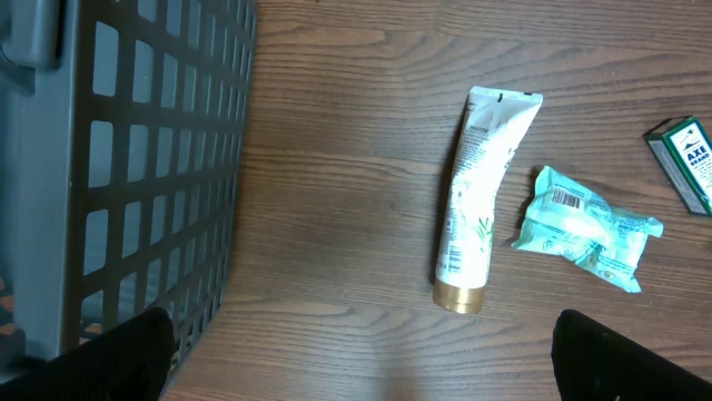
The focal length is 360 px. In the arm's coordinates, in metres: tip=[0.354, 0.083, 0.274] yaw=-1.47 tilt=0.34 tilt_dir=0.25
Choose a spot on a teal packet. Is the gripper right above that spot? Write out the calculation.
Teal packet: pixel (586, 232)
Spot straight below the gripper: (370, 203)
Error right in the picture: about 0.194 m
Error up in the picture: about -0.017 m
Picture right, in the arm's axes = (cos(yaw), sin(yaw)) = (cos(-1.47), sin(-1.47)) = (0.101, -0.995)
Picture up, in the arm's axes = (-sin(yaw), cos(yaw)) = (0.995, 0.101)
Move = error right * picture right + error up * picture up = 0.194 * (0.101, -0.995) + (-0.017) * (0.995, 0.101) = (0.003, -0.195) m
New position = tip + move = (0.354, 0.083) + (0.003, -0.195) = (0.357, -0.112) m
Distance to move = sqrt(0.003^2 + (-0.195)^2) = 0.195 m
Lined up (within 0.02 m)? 0.195 >= 0.02, so no
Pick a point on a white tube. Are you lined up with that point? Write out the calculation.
White tube: pixel (501, 113)
Spot straight below the gripper: (370, 203)
Error right in the picture: about 0.111 m
Error up in the picture: about 0.085 m
Picture right, in the arm's axes = (cos(yaw), sin(yaw)) = (cos(-1.47), sin(-1.47)) = (0.101, -0.995)
Picture up, in the arm's axes = (-sin(yaw), cos(yaw)) = (0.995, 0.101)
Move = error right * picture right + error up * picture up = 0.111 * (0.101, -0.995) + 0.085 * (0.995, 0.101) = (0.096, -0.102) m
New position = tip + move = (0.354, 0.083) + (0.096, -0.102) = (0.450, -0.019) m
Distance to move = sqrt(0.096^2 + (-0.102)^2) = 0.140 m
Lined up (within 0.02 m)? 0.140 >= 0.02, so no
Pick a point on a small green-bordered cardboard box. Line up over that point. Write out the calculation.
Small green-bordered cardboard box: pixel (679, 139)
Spot straight below the gripper: (370, 203)
Error right in the picture: about 0.275 m
Error up in the picture: about 0.066 m
Picture right, in the arm's axes = (cos(yaw), sin(yaw)) = (cos(-1.47), sin(-1.47)) = (0.101, -0.995)
Picture up, in the arm's axes = (-sin(yaw), cos(yaw)) = (0.995, 0.101)
Move = error right * picture right + error up * picture up = 0.275 * (0.101, -0.995) + 0.066 * (0.995, 0.101) = (0.093, -0.267) m
New position = tip + move = (0.354, 0.083) + (0.093, -0.267) = (0.447, -0.184) m
Distance to move = sqrt(0.093^2 + (-0.267)^2) = 0.283 m
Lined up before the move (within 0.02 m)? 0.283 >= 0.02, so no
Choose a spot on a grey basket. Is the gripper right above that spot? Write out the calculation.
Grey basket: pixel (125, 131)
Spot straight below the gripper: (370, 203)
Error right in the picture: about -0.103 m
Error up in the picture: about 0.055 m
Picture right, in the arm's axes = (cos(yaw), sin(yaw)) = (cos(-1.47), sin(-1.47)) = (0.101, -0.995)
Picture up, in the arm's axes = (-sin(yaw), cos(yaw)) = (0.995, 0.101)
Move = error right * picture right + error up * picture up = -0.103 * (0.101, -0.995) + 0.055 * (0.995, 0.101) = (0.044, 0.108) m
New position = tip + move = (0.354, 0.083) + (0.044, 0.108) = (0.398, 0.191) m
Distance to move = sqrt(0.044^2 + 0.108^2) = 0.117 m
Lined up (within 0.02 m)? 0.117 >= 0.02, so no
